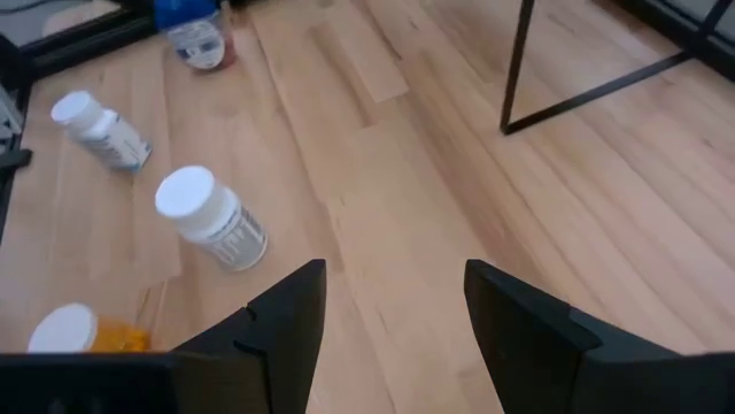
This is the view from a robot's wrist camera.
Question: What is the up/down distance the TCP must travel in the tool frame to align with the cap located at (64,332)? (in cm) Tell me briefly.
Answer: The cap located at (64,332) is 11.2 centimetres down.

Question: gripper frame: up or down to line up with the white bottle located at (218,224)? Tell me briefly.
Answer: It's down.

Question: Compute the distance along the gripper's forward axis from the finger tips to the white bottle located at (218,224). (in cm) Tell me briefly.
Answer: The white bottle located at (218,224) is 15.6 centimetres ahead.

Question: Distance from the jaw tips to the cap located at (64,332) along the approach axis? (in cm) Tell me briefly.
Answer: Around 11.1 centimetres to go.

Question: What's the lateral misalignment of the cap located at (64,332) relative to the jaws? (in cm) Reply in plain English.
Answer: 21.5 centimetres to the left to line up with the cap located at (64,332).

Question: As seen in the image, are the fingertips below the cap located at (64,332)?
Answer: No.

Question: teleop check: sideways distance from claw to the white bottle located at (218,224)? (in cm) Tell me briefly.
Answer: 11.7 centimetres to the left, more or less.

